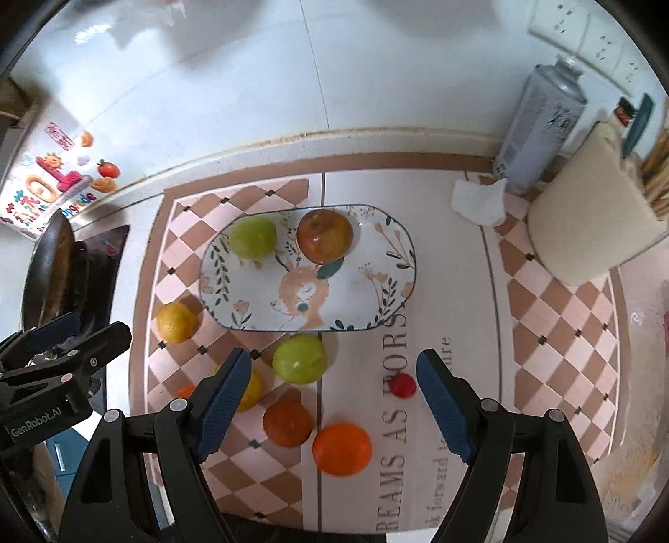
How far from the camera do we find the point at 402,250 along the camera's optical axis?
0.298m

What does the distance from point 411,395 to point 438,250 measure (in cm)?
18.3

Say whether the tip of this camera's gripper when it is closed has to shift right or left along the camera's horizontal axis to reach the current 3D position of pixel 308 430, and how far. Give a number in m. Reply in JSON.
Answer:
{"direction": "left", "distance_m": 0.026}

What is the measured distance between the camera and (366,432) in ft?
0.800

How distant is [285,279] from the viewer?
0.323m

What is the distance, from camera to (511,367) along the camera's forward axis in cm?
25.7

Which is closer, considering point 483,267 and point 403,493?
point 403,493

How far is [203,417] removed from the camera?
6.9 centimetres

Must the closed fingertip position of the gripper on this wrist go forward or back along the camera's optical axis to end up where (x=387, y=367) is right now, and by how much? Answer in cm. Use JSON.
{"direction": "forward", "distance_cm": 15.3}

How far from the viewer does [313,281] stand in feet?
1.039

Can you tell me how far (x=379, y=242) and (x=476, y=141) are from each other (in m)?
0.248

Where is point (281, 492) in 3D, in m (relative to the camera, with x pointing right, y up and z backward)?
(-0.067, -0.270, -0.248)

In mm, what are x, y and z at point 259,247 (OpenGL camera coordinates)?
(-88, 44, -299)

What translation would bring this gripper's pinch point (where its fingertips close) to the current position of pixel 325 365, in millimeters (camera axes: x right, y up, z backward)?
(-9, -49, -133)

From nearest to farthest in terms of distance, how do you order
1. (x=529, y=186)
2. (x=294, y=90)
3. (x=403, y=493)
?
(x=403, y=493) → (x=294, y=90) → (x=529, y=186)

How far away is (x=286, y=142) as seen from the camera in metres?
0.352

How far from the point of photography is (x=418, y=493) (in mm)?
227

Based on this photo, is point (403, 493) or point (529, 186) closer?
point (403, 493)

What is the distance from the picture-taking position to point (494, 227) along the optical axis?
12.29 inches

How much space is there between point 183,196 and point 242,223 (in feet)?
0.734

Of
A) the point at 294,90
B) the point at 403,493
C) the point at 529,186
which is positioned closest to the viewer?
the point at 403,493

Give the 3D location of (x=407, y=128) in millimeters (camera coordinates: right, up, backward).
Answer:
(114, 237, -329)

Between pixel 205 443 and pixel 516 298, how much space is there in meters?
0.360

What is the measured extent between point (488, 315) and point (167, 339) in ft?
1.376

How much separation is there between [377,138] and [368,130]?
1.7cm

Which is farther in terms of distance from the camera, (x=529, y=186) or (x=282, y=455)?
(x=529, y=186)

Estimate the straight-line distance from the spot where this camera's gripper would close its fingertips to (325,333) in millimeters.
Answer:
176
